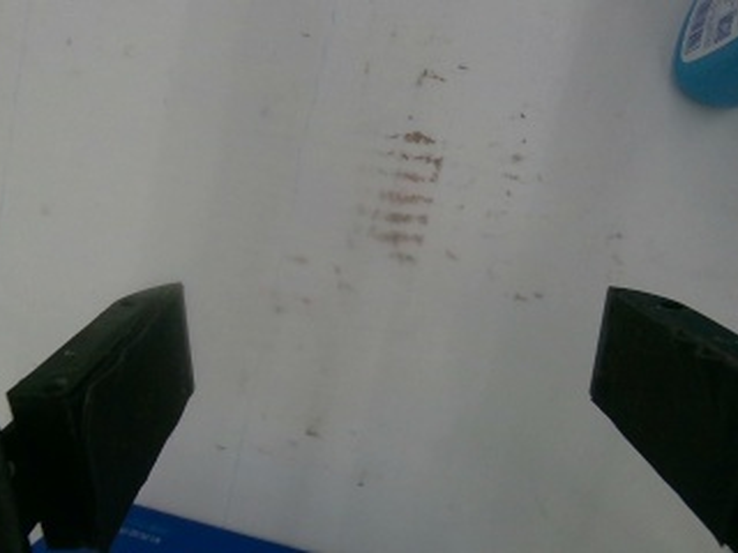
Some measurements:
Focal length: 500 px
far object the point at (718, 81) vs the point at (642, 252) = the point at (642, 252)
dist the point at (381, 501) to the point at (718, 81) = 11.0 inches
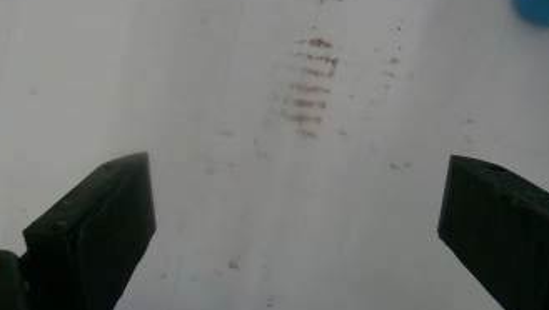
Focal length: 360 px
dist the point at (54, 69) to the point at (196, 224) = 6.6 inches
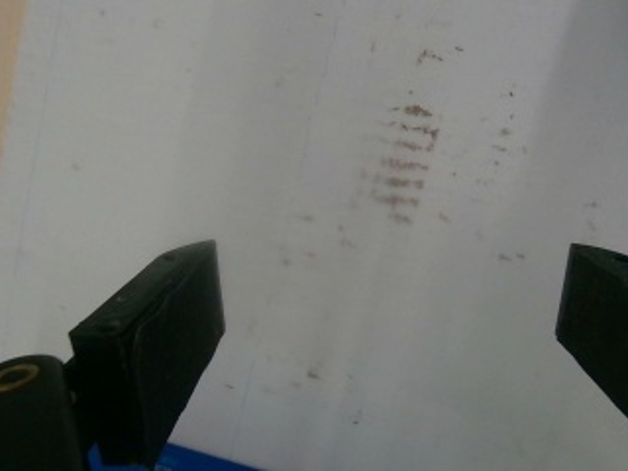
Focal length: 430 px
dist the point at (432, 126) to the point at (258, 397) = 8.3 inches
